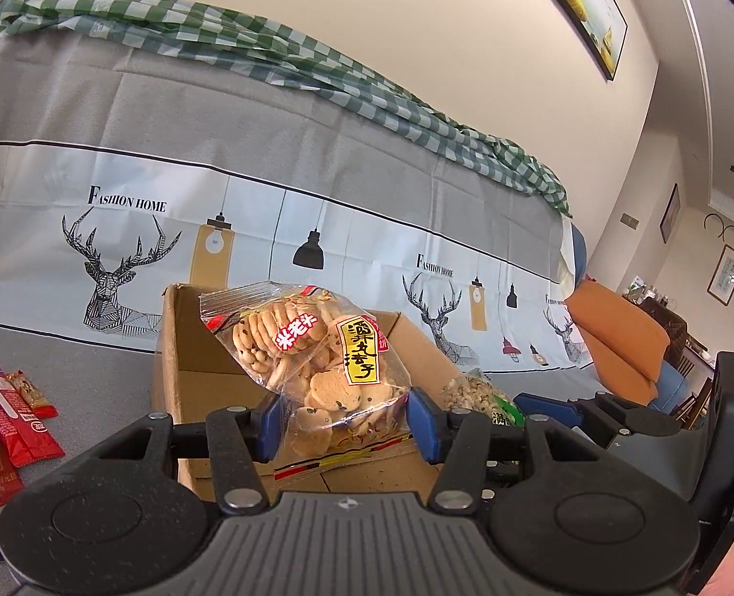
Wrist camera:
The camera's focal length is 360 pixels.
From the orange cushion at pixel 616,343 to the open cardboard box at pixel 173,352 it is 1341 mm.
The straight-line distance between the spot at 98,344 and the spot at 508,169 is 1004 mm.
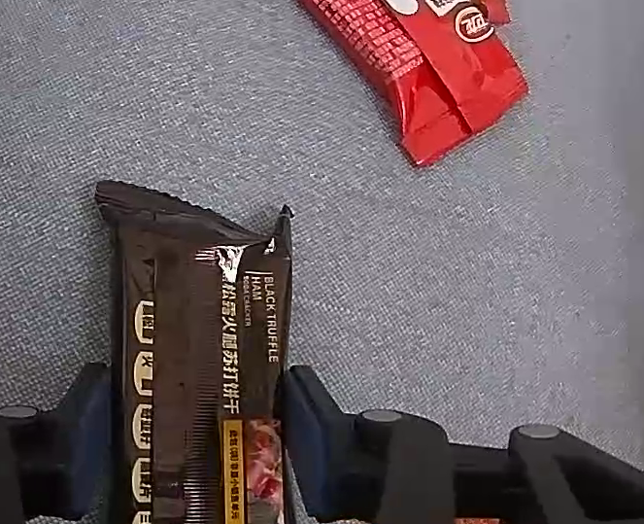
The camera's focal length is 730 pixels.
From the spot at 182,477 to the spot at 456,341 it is 98 mm.
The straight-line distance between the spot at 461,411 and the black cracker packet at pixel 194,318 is 90 mm.
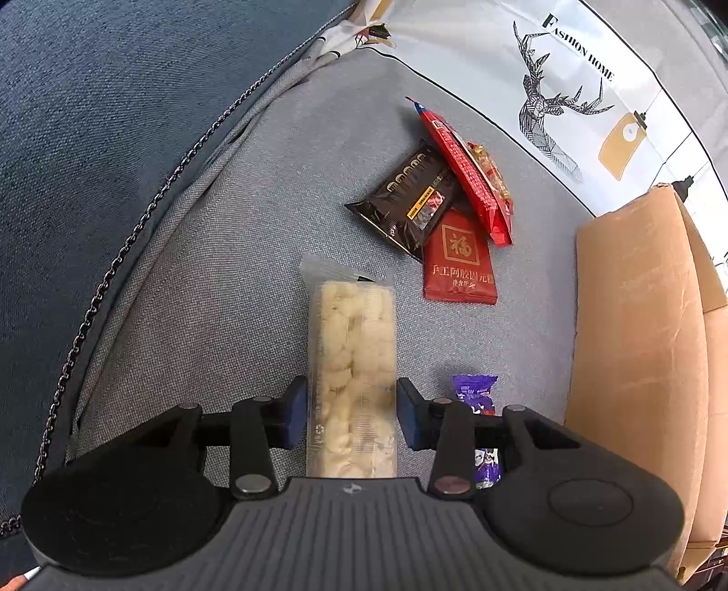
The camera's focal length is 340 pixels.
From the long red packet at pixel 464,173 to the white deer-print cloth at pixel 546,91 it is 292 mm.
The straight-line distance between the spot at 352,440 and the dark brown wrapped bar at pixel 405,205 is 143 mm.
